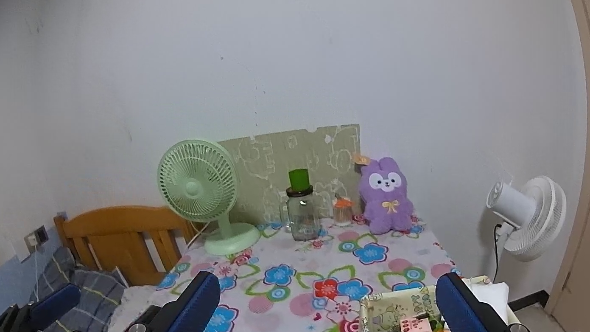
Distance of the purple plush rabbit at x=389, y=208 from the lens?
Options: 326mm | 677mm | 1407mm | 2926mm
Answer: 677mm
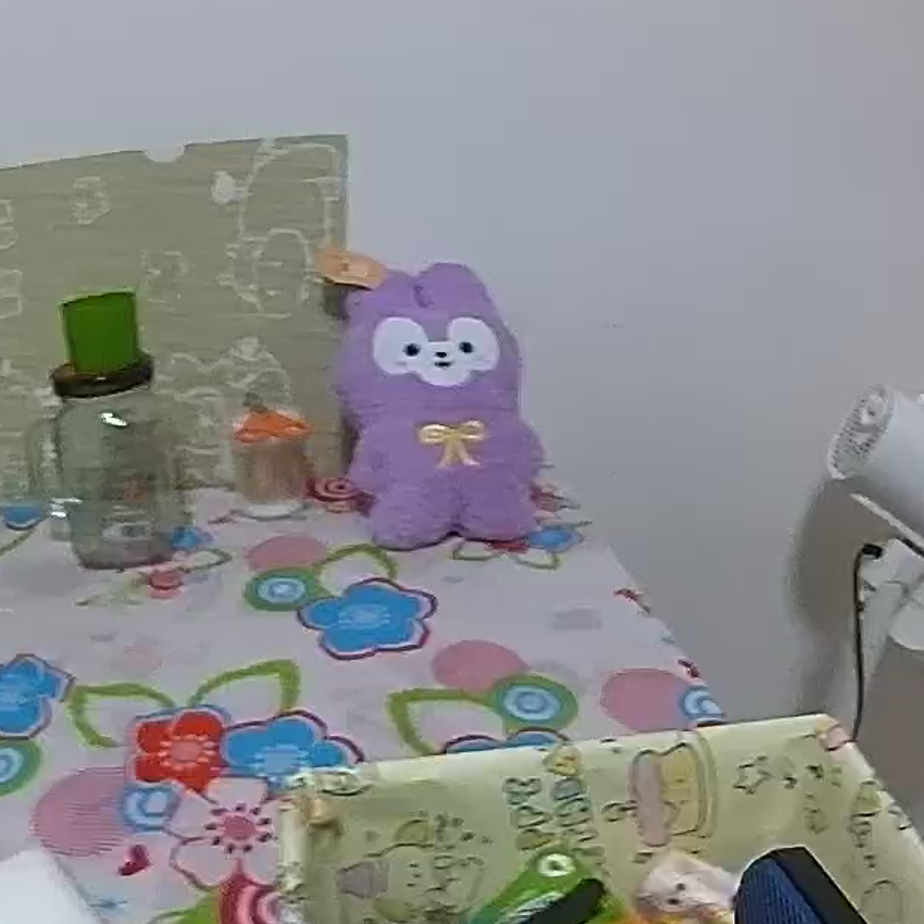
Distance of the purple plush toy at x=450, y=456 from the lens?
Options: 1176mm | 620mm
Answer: 620mm
